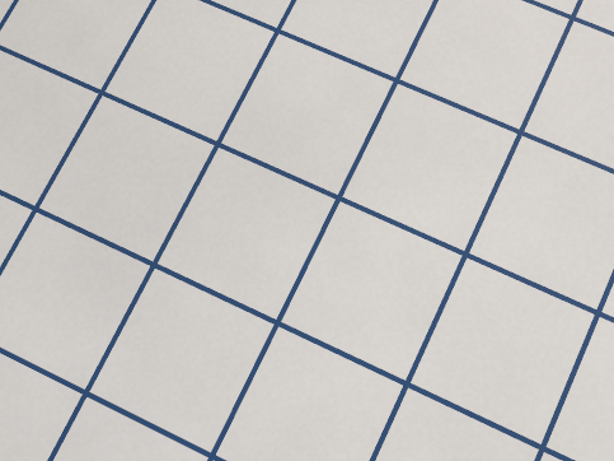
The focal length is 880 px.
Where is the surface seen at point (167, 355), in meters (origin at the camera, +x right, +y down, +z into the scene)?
(-0.023, 0.021, 0.148)

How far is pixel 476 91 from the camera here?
0.15m

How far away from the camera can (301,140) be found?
154 millimetres

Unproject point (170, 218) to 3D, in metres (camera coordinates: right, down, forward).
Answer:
(-0.023, -0.002, 0.153)

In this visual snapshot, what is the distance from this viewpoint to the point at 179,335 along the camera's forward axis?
0.486 ft

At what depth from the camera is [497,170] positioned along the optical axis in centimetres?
14.8

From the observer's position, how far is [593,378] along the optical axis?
0.455 feet

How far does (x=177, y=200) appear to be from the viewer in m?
0.15

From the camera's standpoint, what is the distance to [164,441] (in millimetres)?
144

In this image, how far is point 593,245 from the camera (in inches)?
5.65

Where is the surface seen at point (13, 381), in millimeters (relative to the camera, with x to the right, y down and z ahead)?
(-48, 25, 150)

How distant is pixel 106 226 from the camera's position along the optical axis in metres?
0.15
